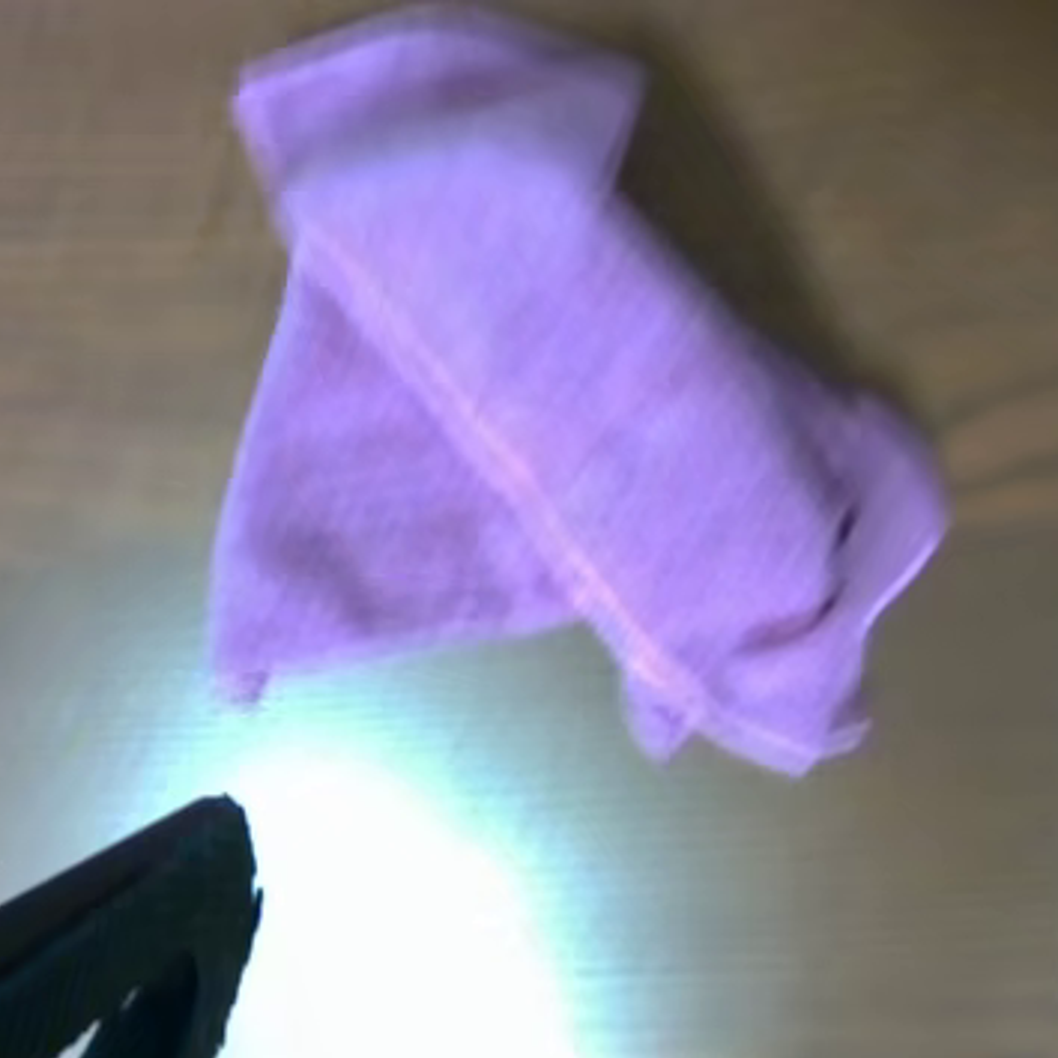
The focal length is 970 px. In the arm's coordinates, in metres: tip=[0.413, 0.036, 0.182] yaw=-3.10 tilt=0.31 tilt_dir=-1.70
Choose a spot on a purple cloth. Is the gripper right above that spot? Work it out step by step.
Purple cloth: at (539, 458)
Where the gripper would land: (630, 583)
Error right in the image ≈ -0.025 m
Error up in the image ≈ 0.034 m
Image right, in the arm's axes = (cos(yaw), sin(yaw)) = (cos(-3.10), sin(-3.10)) = (-0.999, -0.042)
Image up, in the arm's axes = (-sin(yaw), cos(yaw)) = (0.042, -0.999)
Move = error right · image right + error up · image up = -0.025 · (-0.999, -0.042) + 0.034 · (0.042, -0.999) = (0.026, -0.033) m
Goal = tip + move = (0.413, 0.036) + (0.026, -0.033) = (0.439, 0.003) m
Distance to move = √(0.026² + (-0.033)²) = 0.042 m
Lined up (within 0.02 m)? 0.042 ≥ 0.02, so no
